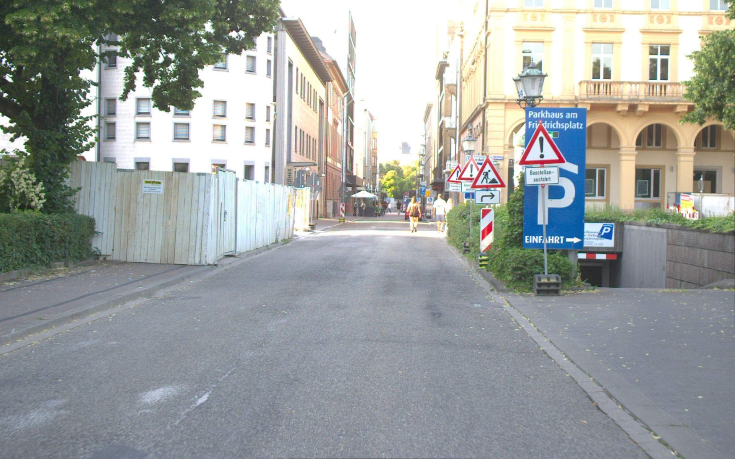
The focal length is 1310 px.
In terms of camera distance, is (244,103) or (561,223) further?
(244,103)

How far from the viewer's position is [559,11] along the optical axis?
2878 inches

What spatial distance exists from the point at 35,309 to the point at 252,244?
18318mm

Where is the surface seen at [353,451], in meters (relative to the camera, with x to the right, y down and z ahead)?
(-0.08, 1.42, 8.28)

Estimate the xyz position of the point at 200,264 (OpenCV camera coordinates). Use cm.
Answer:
(-357, 87, 2841)

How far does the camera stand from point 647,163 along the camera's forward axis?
73089 millimetres

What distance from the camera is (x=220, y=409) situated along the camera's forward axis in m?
9.74

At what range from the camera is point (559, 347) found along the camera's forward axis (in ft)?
48.8

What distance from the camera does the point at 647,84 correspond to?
72.9m

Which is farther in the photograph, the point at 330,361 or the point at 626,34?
the point at 626,34

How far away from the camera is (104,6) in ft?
74.8

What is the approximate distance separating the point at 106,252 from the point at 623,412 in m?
19.7

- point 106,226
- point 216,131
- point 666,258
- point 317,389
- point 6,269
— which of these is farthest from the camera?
point 216,131

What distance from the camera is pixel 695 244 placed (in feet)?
102

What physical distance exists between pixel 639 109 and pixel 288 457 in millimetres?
66683

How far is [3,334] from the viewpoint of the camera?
14.0 meters

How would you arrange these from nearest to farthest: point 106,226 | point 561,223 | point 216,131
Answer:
1. point 561,223
2. point 106,226
3. point 216,131

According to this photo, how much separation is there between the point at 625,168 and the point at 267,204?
141 ft

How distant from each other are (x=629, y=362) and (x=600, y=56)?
201 ft

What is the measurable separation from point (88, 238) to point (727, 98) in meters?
18.9

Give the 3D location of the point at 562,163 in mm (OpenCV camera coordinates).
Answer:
(3452, -1068, 22965)

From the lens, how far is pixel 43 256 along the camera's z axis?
2351 centimetres

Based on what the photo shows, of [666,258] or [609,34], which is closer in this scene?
[666,258]
